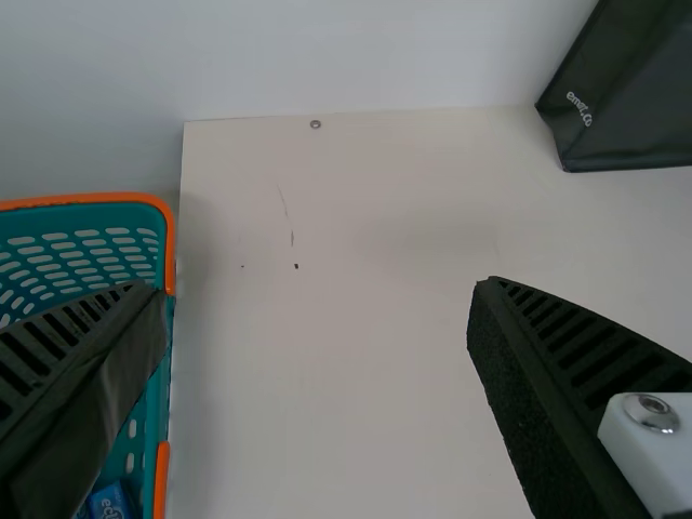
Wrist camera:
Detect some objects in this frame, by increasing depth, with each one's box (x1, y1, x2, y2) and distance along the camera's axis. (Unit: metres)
1. small metal washer: [623, 394, 680, 435]; 0.064 m
2. black bag: [536, 0, 692, 172]; 0.458 m
3. teal plastic basket: [0, 194, 175, 519]; 0.484 m

